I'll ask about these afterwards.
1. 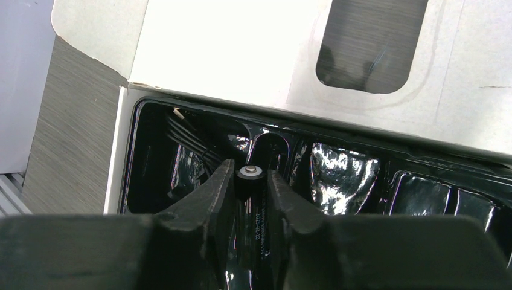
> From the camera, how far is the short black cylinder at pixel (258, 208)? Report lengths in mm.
139 mm
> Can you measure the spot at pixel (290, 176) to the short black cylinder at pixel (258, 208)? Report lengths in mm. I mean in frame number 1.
34 mm
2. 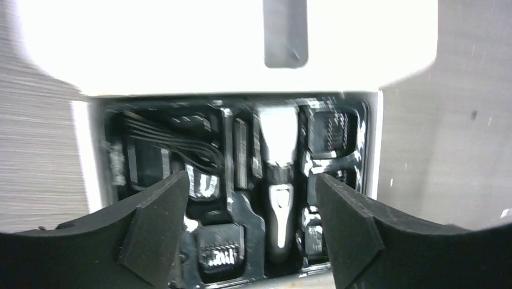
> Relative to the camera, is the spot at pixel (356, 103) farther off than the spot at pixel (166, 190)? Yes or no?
yes
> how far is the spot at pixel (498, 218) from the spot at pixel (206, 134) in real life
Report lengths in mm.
482 mm
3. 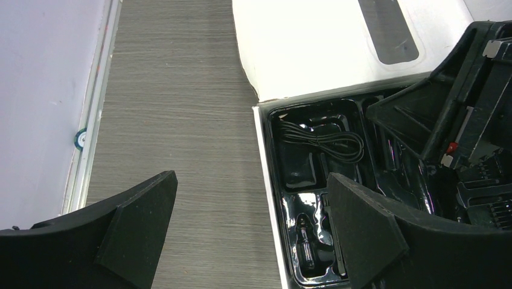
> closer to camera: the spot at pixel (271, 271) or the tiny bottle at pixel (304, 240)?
the tiny bottle at pixel (304, 240)
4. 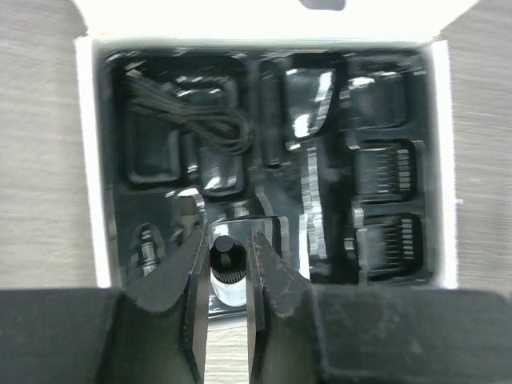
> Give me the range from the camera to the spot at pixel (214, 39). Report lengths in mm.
238 mm
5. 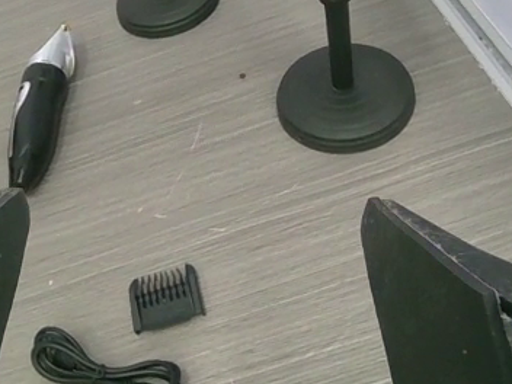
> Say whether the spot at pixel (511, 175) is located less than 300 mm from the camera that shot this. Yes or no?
no
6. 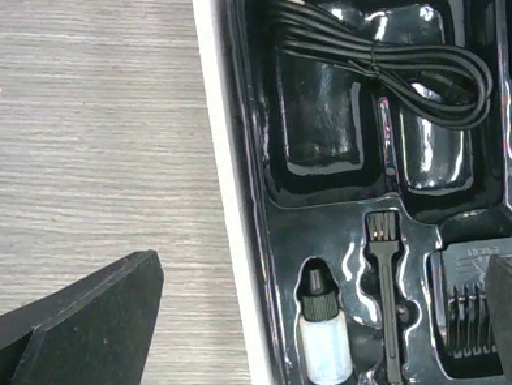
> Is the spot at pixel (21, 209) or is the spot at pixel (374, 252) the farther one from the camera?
the spot at pixel (21, 209)
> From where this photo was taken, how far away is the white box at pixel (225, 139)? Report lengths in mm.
224 mm
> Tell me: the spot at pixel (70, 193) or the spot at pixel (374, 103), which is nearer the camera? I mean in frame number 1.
the spot at pixel (374, 103)
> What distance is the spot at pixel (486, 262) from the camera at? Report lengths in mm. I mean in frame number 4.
374 mm
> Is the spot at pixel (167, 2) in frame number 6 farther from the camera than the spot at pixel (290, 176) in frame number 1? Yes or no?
yes
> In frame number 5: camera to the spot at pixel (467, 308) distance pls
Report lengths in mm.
98 mm
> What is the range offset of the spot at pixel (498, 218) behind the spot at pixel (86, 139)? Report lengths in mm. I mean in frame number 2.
208 mm
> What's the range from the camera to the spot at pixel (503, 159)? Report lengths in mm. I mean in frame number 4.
376 mm
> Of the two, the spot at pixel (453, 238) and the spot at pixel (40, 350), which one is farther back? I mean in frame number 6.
the spot at pixel (453, 238)
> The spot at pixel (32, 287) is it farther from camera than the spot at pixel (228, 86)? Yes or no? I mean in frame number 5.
no
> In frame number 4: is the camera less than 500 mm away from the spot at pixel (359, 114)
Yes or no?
yes
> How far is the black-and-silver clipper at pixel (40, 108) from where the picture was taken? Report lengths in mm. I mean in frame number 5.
527 mm
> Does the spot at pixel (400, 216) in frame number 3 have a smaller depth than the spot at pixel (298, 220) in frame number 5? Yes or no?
yes
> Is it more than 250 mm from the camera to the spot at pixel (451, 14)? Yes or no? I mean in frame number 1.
no
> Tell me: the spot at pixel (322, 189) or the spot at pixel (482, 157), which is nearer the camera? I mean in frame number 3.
the spot at pixel (482, 157)
